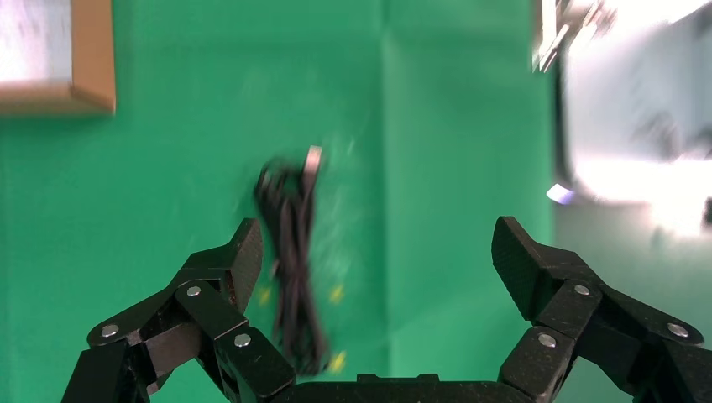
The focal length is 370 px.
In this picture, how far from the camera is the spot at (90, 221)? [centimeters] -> around 31.1 cm
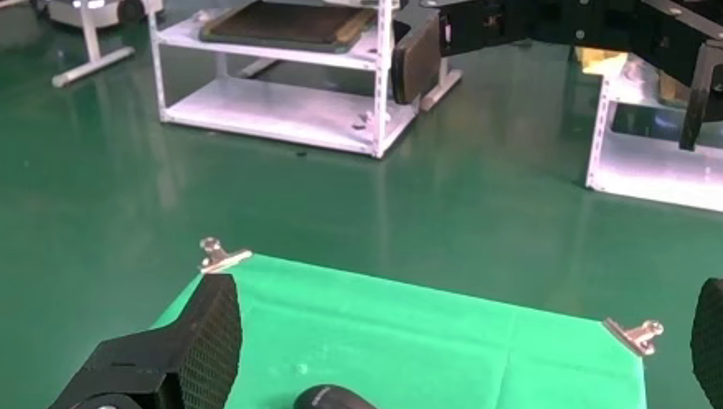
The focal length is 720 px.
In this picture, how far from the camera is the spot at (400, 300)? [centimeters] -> around 86.8 cm
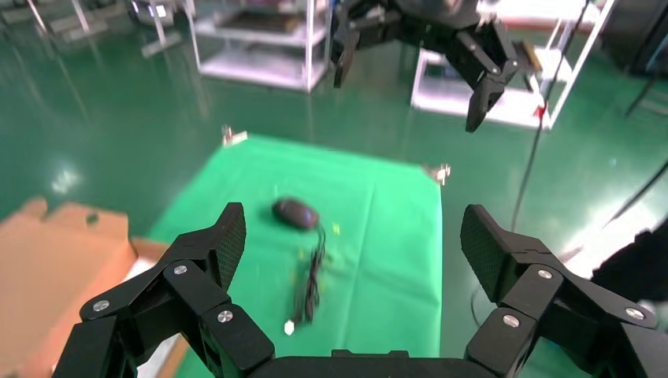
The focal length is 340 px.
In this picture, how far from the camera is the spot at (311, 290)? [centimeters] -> around 62.2 cm
